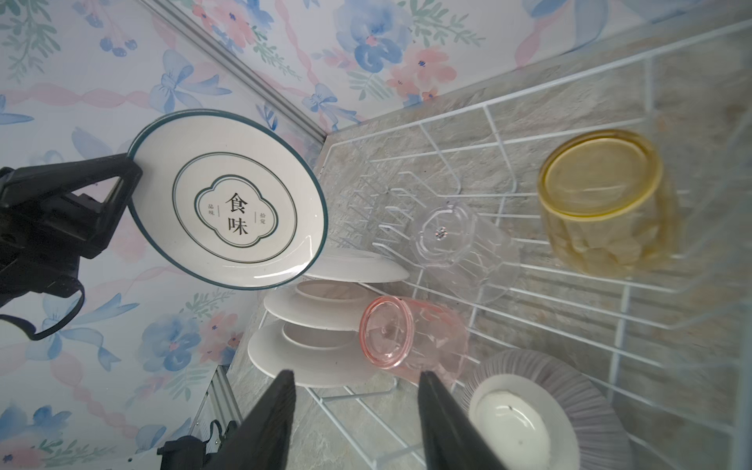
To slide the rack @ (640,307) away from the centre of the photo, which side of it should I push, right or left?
left

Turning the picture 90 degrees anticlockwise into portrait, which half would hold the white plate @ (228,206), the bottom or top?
bottom

